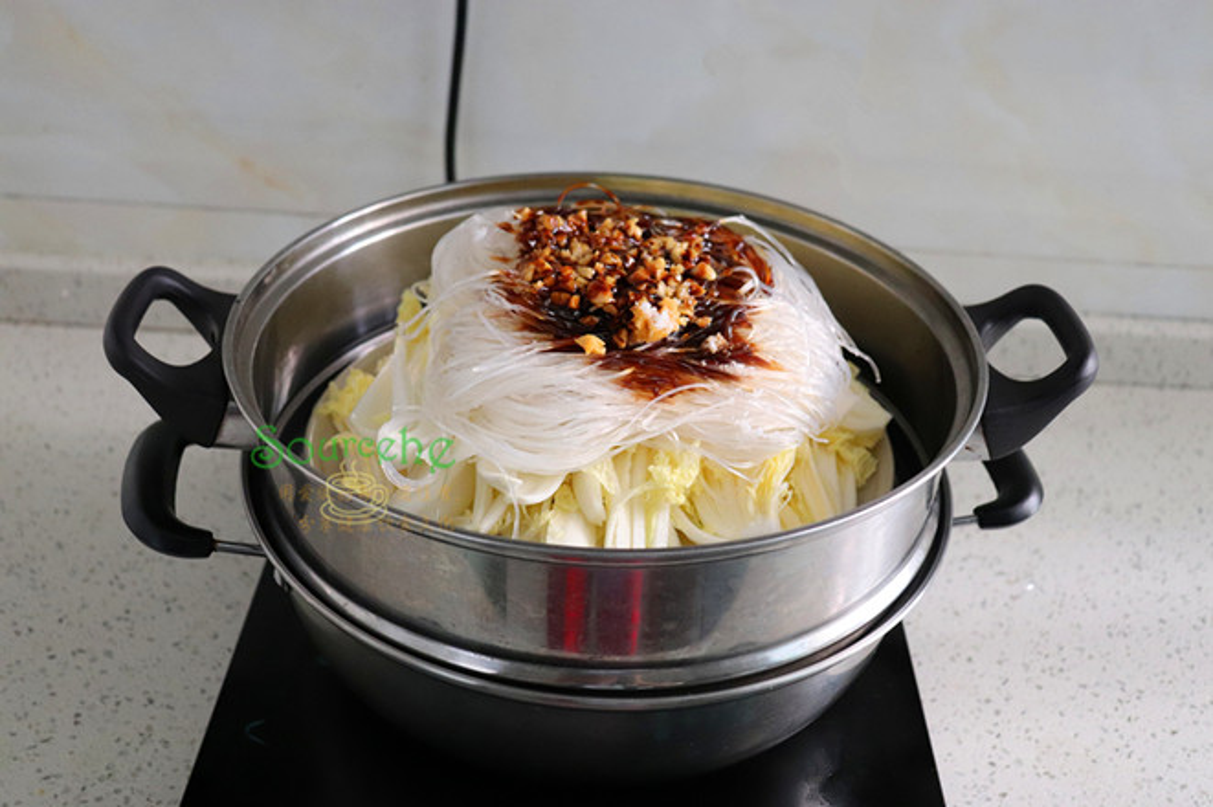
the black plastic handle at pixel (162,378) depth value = 66.6 centimeters
